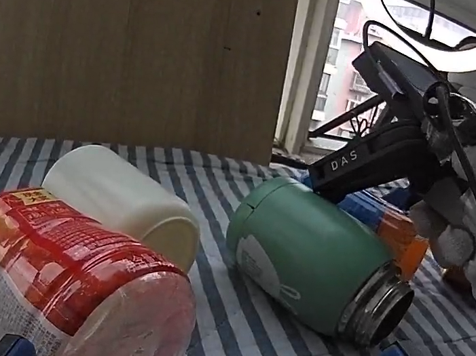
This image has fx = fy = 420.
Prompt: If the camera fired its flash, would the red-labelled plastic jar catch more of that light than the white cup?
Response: Yes

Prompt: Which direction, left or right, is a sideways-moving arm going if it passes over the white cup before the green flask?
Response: Right

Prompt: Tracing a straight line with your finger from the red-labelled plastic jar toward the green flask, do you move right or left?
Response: Right

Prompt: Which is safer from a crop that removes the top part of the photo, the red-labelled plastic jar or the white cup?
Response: The red-labelled plastic jar

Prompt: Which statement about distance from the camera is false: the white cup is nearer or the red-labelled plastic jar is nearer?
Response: The white cup is nearer

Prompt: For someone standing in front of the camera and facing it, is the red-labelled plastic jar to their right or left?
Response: Right

